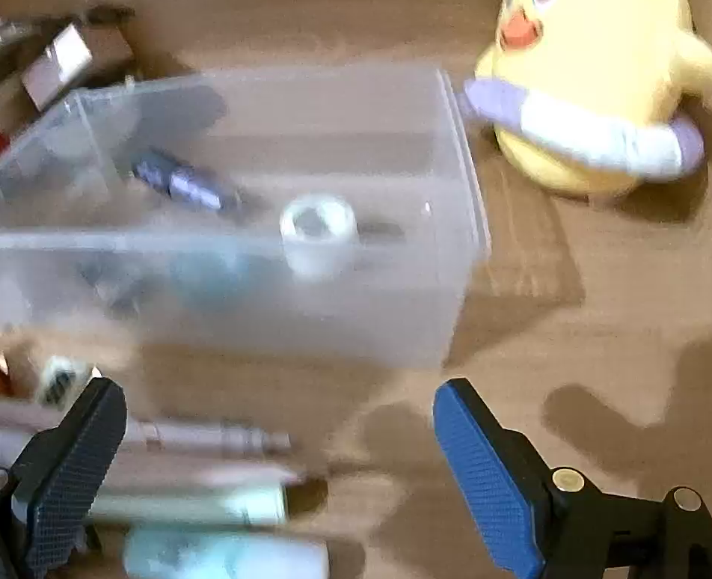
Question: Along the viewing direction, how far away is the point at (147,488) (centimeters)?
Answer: 14.5

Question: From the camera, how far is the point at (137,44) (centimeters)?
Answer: 33.5

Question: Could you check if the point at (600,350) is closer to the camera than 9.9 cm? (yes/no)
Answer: No

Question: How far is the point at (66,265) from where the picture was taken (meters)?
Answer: 0.167

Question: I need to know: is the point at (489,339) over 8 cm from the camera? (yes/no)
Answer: Yes

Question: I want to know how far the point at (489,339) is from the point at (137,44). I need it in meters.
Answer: 0.369

